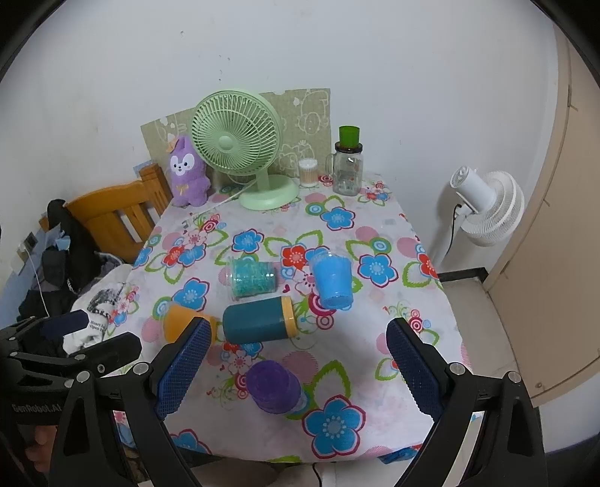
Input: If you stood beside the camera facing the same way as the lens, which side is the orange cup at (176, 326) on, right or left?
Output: left
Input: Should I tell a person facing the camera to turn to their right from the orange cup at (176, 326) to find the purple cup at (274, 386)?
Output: no
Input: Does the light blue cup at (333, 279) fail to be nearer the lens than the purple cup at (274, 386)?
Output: yes
